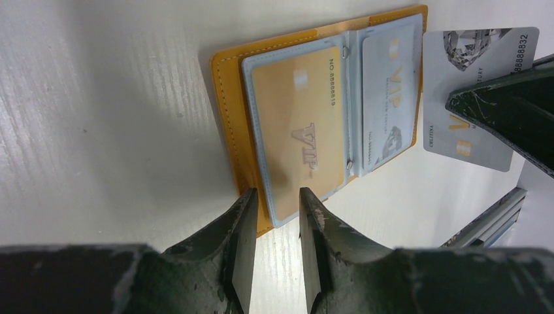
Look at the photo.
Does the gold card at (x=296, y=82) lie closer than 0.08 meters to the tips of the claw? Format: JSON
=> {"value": true}
